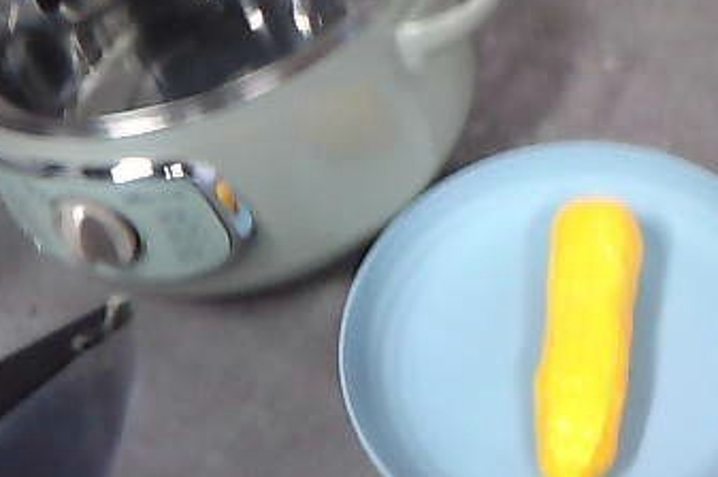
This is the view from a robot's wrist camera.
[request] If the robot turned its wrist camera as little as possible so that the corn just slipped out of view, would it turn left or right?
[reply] left
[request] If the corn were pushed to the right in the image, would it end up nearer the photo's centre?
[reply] no
